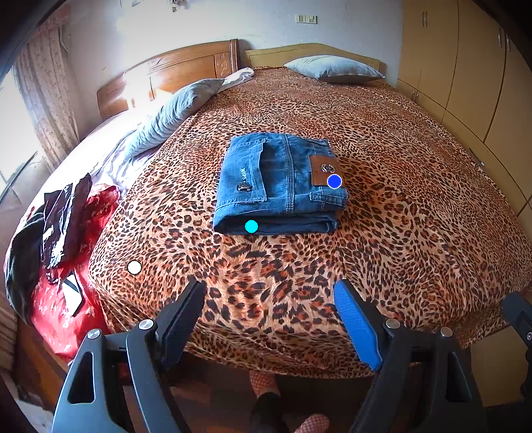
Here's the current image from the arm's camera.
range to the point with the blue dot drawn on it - 33 cm
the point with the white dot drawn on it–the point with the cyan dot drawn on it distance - 23 cm
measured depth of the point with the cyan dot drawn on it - 34 cm
